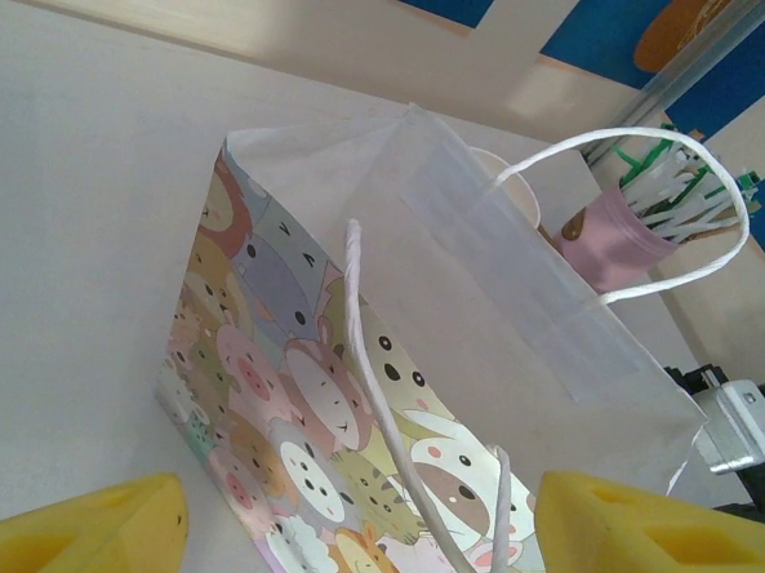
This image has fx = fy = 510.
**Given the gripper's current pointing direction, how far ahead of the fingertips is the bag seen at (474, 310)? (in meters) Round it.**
0.19 m

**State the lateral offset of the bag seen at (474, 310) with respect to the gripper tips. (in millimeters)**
66 mm right

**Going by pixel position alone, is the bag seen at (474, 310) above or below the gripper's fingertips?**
above

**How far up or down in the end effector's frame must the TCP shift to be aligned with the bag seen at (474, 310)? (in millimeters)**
53 mm down

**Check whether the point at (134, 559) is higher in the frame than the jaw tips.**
no

